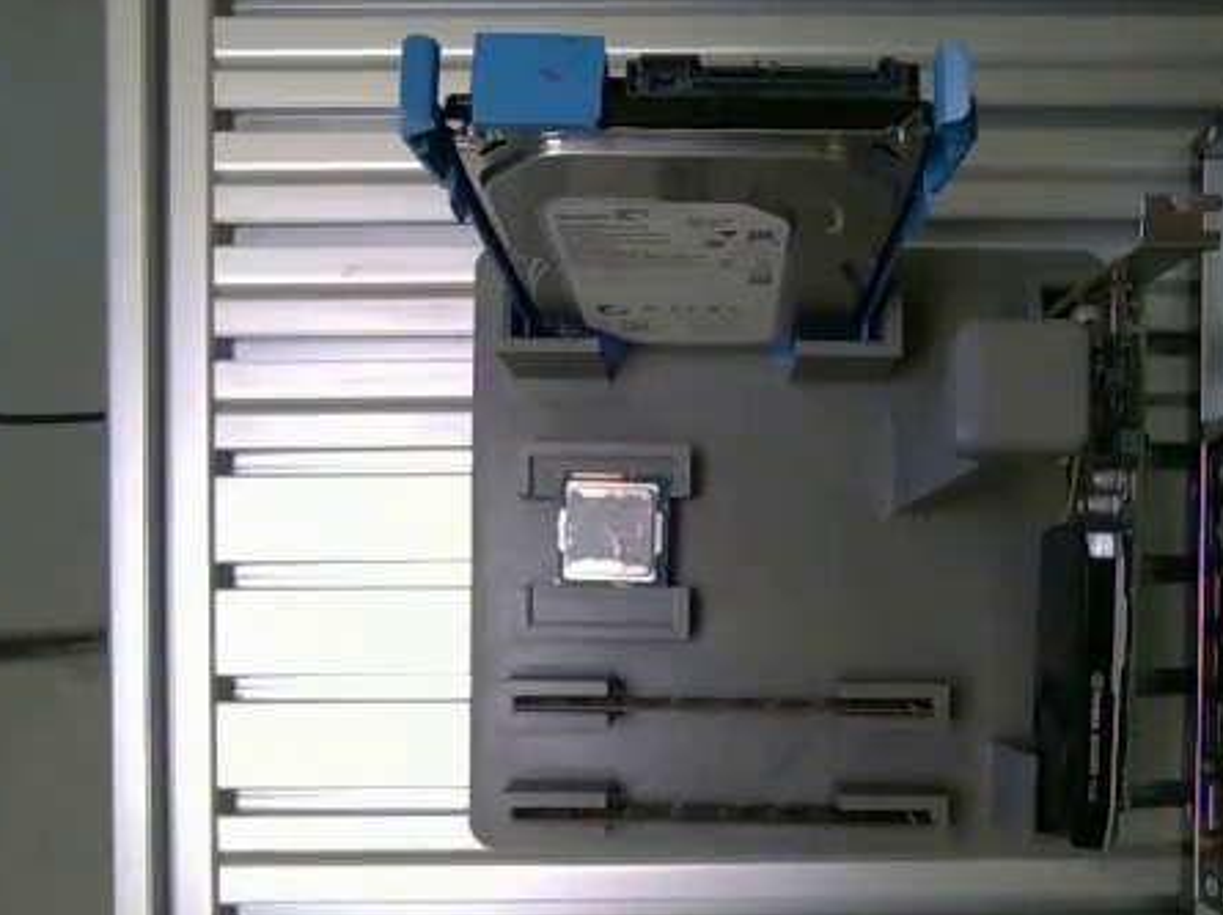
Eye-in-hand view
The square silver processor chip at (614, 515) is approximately 1.3 inches in width.
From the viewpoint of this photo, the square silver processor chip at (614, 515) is 14.0 inches away.
